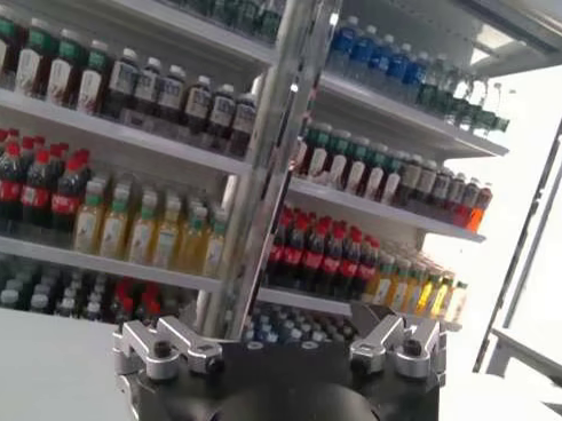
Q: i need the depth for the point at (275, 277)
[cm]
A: 121.3 centimeters
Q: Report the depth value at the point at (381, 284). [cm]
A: 134.7 centimeters
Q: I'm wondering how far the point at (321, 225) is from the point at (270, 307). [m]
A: 0.375 meters
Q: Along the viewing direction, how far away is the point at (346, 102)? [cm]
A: 137.6 centimeters
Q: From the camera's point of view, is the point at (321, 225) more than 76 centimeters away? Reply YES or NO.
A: YES
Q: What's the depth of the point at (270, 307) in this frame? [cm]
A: 141.3 centimeters
